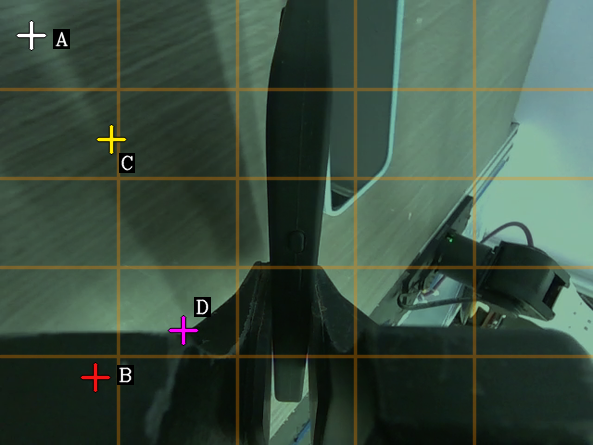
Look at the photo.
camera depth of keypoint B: 1.2 in.
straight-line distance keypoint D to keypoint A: 5.4 in.
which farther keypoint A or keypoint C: Keypoint C.
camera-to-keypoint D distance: 7.2 in.
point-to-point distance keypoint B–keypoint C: 4.2 in.
